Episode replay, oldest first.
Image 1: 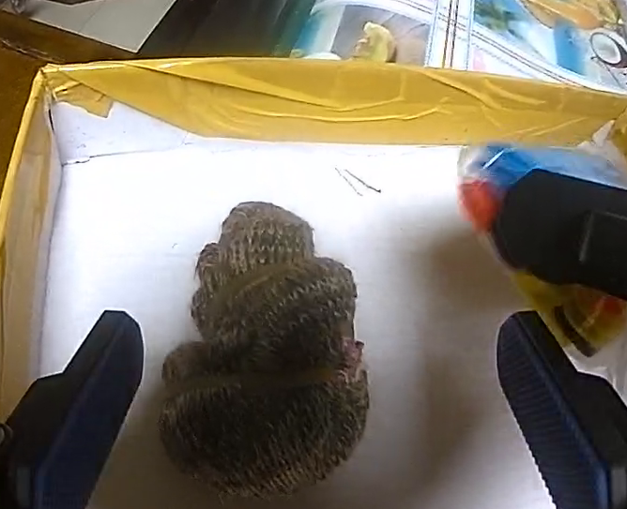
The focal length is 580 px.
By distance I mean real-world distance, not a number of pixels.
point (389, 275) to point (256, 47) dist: 5.3in
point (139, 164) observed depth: 7.7in
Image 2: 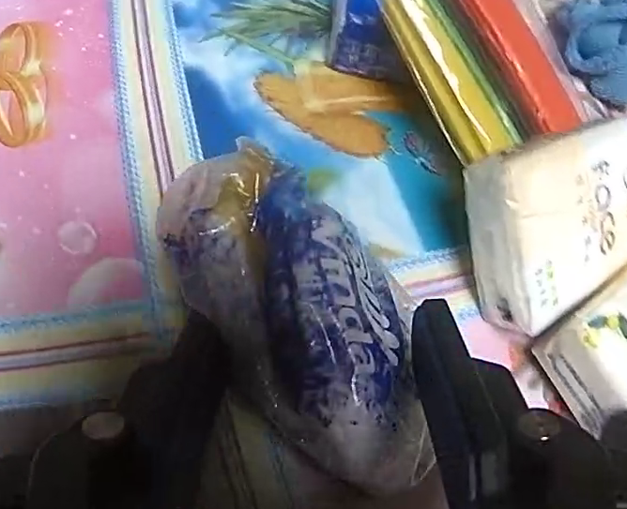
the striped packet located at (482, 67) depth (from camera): 6.5in
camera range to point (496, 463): 3.1in
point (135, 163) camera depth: 6.2in
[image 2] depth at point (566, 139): 5.9in
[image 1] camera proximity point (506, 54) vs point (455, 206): point (455, 206)
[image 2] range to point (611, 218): 6.1in
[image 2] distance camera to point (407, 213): 6.8in
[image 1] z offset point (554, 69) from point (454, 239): 3.2in
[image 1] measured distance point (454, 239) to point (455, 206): 0.6in
